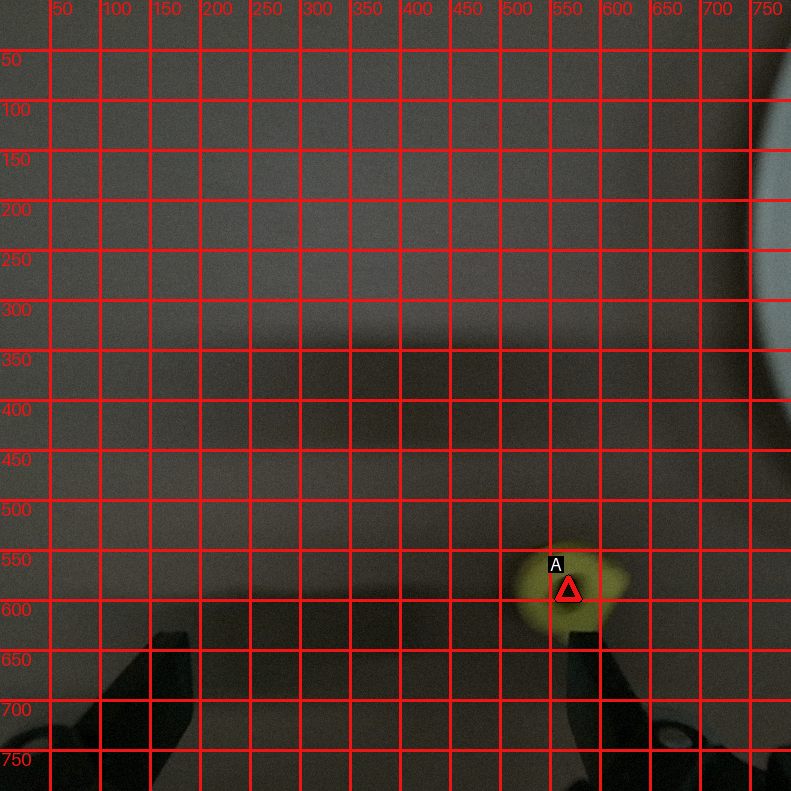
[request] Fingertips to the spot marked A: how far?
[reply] Looks like 57 millimeters.
